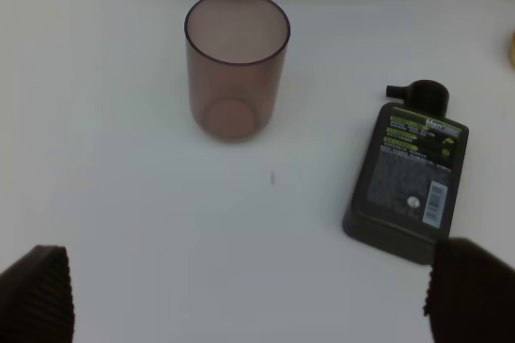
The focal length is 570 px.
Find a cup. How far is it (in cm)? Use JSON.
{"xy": [237, 32], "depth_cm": 41.3}
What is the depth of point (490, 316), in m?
0.097
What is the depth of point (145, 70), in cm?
47.3
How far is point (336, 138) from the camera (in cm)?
44.5
